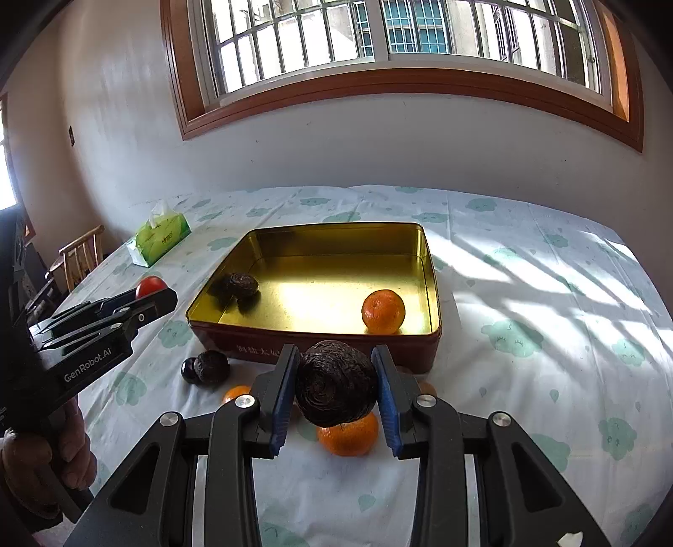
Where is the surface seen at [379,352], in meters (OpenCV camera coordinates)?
(0.019, 0.029, 0.109)

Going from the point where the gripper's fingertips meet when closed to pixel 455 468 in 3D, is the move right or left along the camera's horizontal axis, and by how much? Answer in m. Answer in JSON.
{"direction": "right", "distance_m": 0.029}

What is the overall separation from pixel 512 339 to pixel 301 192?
519mm

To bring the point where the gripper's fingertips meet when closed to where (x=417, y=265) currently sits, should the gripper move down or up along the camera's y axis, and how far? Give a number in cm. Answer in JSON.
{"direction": "up", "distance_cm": 6.3}

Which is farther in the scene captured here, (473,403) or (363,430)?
(473,403)

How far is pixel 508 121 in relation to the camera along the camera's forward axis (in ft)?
1.34

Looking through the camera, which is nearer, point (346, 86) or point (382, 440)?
point (382, 440)

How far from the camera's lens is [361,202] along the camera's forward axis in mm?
485

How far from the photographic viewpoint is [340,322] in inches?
10.31

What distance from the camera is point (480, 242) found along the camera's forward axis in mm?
337

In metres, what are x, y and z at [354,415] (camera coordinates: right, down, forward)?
(0.008, 0.053, 0.098)

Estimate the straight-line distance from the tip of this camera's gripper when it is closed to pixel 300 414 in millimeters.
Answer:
94

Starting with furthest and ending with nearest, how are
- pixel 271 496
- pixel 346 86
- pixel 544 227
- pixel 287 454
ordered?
pixel 346 86
pixel 544 227
pixel 287 454
pixel 271 496

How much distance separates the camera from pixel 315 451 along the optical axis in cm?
16.4

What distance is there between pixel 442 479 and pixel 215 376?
213 millimetres

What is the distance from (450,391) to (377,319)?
0.293ft

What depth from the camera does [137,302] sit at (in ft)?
0.45

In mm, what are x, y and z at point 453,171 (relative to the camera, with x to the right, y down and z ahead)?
(295, -286, 553)

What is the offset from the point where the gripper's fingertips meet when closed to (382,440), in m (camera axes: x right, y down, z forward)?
(0.034, 0.076, 0.034)

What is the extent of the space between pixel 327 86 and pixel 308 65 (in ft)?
1.00

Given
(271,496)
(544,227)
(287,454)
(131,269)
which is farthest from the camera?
(131,269)

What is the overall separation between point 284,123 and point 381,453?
783mm

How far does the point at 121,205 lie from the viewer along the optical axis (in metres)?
1.29

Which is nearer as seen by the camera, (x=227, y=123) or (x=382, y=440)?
(x=382, y=440)

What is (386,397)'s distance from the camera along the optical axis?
86 millimetres

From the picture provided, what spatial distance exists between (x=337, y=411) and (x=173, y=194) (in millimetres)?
1288

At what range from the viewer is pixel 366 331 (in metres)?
0.25
